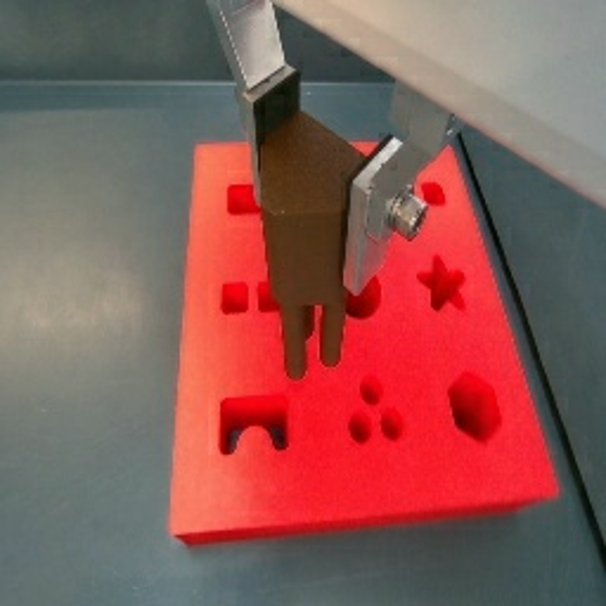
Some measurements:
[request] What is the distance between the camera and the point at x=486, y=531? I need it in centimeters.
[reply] 25.2 centimeters
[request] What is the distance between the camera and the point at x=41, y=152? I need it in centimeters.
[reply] 36.0 centimeters
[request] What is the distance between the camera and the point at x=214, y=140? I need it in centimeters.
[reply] 38.3 centimeters
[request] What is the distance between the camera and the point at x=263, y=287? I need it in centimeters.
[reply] 26.5 centimeters
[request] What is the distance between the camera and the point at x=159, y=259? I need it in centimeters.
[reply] 32.1 centimeters
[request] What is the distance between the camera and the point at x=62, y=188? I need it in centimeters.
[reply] 34.5 centimeters
